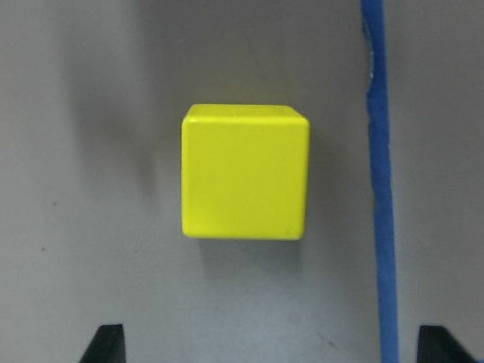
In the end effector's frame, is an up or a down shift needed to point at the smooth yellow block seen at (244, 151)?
up
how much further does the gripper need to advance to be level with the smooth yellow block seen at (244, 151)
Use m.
0.036 metres
